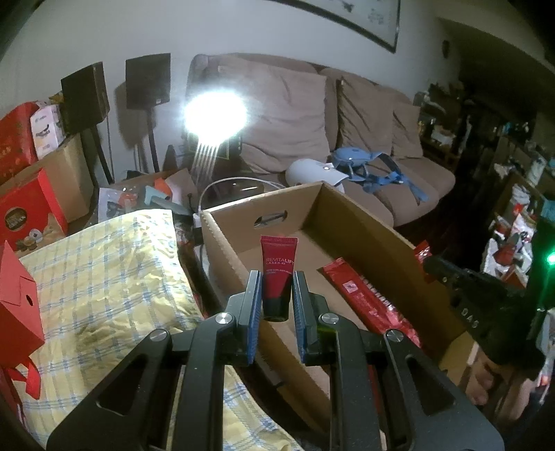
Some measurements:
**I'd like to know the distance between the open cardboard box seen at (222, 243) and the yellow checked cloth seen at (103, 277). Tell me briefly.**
Close to 0.177 metres.

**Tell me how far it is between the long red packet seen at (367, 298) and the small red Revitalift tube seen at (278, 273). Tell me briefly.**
0.256 metres

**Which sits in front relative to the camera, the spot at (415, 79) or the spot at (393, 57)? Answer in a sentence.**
The spot at (393, 57) is closer.

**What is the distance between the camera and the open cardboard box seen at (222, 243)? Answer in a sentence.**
It's 0.247 metres away.

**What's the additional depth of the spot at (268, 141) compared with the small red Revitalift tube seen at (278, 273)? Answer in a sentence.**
The gap is 0.661 metres.

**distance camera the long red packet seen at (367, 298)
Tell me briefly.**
Estimated at 0.309 metres.

